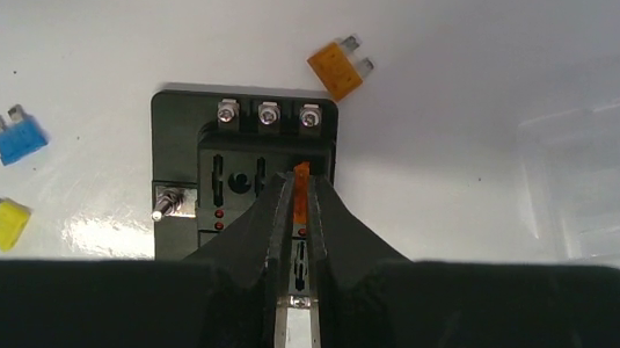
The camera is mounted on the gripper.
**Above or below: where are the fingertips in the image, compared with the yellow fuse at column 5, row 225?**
above

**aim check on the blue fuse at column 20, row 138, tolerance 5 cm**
no

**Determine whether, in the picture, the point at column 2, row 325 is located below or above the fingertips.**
below

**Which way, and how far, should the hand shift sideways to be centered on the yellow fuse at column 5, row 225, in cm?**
left 12.1 cm

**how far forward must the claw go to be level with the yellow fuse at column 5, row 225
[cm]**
0.8 cm

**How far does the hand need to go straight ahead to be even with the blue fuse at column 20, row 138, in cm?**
3.0 cm

